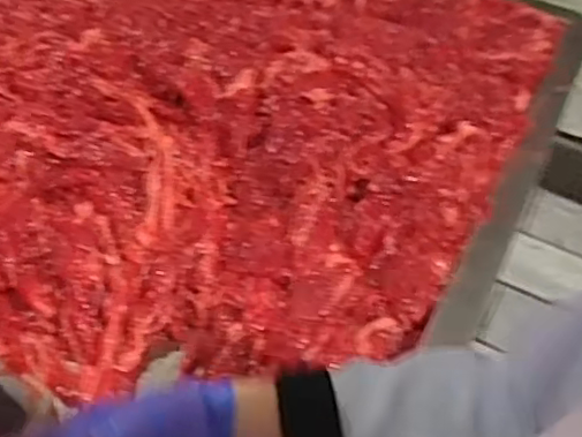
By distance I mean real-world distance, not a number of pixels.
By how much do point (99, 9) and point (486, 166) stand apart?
49.3cm

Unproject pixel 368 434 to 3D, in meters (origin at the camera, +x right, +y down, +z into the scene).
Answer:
(0.042, 0.127, 0.426)

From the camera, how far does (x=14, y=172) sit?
0.697 meters

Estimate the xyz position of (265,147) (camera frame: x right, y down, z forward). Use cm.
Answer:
(-3.4, -8.2, 80.5)

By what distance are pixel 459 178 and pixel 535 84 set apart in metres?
0.232

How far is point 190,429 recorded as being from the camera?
42.6 centimetres

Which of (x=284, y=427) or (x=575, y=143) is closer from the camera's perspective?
(x=284, y=427)

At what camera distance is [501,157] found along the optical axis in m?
0.861

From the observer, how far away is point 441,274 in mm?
728

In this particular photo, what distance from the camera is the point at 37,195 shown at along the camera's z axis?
0.698 m

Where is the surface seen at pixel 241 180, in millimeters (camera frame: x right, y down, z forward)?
(-61, -44, 799)

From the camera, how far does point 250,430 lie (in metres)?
0.442

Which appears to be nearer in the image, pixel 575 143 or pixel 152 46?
pixel 152 46

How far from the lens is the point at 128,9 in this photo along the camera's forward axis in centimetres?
85.0

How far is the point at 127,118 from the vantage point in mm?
765

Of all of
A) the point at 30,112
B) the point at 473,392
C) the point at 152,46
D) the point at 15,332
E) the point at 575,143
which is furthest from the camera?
the point at 575,143

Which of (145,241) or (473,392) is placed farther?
(145,241)

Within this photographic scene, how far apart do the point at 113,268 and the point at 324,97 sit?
1.053 ft

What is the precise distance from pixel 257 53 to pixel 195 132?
0.131 meters

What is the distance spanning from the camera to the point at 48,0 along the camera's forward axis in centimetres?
86.3

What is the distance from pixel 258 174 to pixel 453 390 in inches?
16.53

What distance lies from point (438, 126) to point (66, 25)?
456 mm

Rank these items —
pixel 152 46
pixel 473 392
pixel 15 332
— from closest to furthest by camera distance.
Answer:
pixel 473 392 → pixel 15 332 → pixel 152 46
